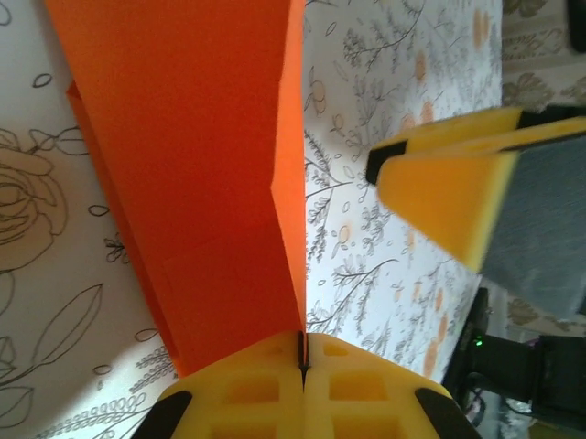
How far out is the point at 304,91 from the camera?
0.145 metres

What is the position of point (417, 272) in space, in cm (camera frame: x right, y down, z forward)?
(9.4, 4.0, 27.4)

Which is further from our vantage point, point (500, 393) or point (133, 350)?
point (500, 393)

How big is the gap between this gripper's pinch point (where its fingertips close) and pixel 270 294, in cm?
1.7

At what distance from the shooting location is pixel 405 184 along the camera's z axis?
0.113 metres

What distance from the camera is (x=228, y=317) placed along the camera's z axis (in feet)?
0.324

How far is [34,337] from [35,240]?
0.84 inches

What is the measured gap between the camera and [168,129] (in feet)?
0.269

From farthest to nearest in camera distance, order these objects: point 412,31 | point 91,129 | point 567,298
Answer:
1. point 412,31
2. point 567,298
3. point 91,129

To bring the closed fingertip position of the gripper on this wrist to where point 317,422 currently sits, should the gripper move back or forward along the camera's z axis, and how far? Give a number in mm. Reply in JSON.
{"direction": "back", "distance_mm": 39}

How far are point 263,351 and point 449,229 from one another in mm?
63

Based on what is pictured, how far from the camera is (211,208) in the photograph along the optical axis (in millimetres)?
89

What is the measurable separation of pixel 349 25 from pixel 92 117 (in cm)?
13.4

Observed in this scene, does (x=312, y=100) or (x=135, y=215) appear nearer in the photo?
(x=135, y=215)

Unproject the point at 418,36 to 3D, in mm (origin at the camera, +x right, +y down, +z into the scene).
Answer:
(82, -124, 237)

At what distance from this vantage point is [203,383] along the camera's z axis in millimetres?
66

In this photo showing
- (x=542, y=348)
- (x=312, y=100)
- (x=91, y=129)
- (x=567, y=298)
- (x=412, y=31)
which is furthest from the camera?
(x=542, y=348)

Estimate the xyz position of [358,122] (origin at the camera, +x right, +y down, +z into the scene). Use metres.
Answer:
(0.032, -0.050, 0.183)

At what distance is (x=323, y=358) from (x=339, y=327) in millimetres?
113

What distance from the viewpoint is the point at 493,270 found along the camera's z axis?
0.101 meters

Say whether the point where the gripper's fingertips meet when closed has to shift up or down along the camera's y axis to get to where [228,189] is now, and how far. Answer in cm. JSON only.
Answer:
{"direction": "up", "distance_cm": 4.2}

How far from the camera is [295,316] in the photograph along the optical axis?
104mm

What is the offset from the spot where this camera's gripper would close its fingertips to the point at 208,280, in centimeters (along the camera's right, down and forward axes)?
(-2.5, -1.8, 0.1)

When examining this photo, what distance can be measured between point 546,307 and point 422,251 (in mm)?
176

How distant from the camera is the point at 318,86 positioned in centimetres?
15.2

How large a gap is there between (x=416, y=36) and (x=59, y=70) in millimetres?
224
